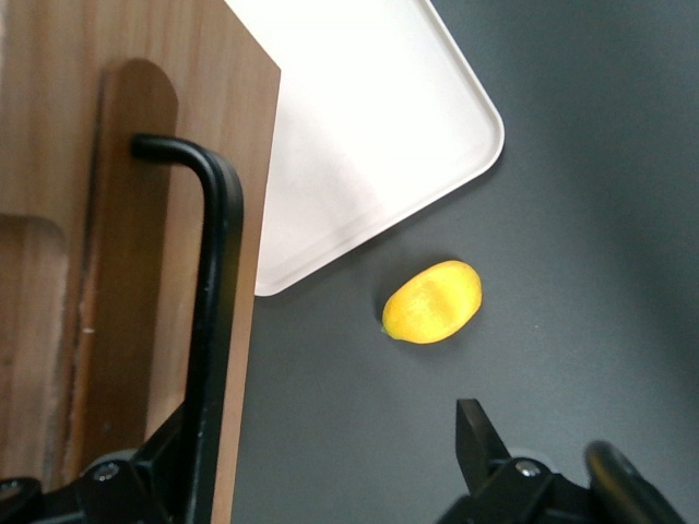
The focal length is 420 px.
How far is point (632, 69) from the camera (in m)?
0.32
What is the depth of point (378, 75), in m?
0.36
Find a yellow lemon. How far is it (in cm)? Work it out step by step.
Position in the image: (440, 299)
Opposite edges: (389, 334), (478, 275)
Span in pixels = sqrt((478 - 389)^2 + (334 - 275)^2) = 107 px
Actual span ≈ 8.3 cm
Depth = focal length * actual span / span in pixels = 420 * 8.3 / 107 = 32.6 cm
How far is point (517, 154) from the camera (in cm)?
34.2
